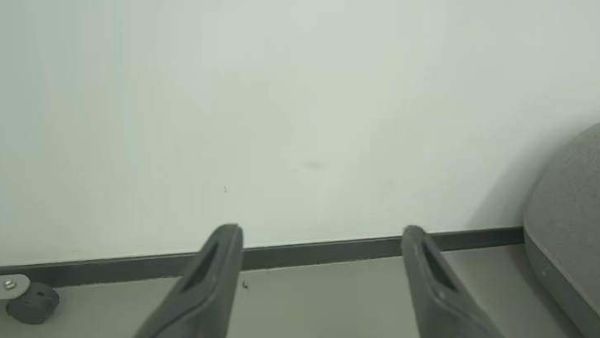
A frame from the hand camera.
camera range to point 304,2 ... 0.48 m.
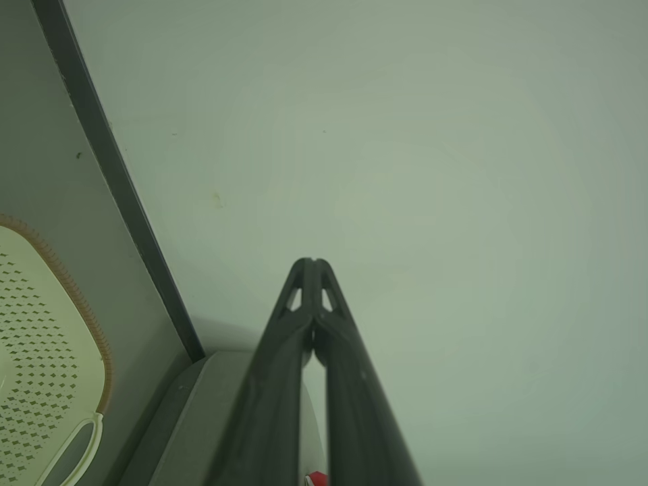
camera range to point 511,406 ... 0.58 m.
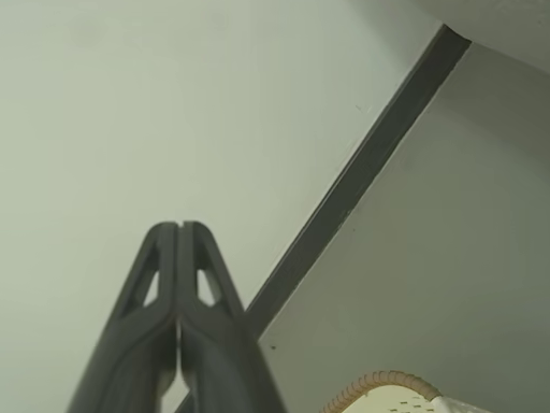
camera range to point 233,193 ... 0.65 m.
